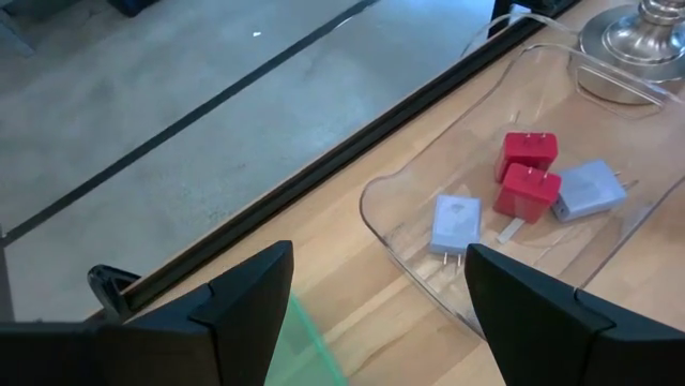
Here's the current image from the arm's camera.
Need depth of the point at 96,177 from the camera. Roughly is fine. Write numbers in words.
one hundred sixty-seven centimetres

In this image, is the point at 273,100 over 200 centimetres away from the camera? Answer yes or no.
no

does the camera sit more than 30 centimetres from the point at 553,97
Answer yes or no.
yes

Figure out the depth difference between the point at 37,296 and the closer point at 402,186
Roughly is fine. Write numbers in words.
one hundred two centimetres

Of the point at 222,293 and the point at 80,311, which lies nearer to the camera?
the point at 222,293

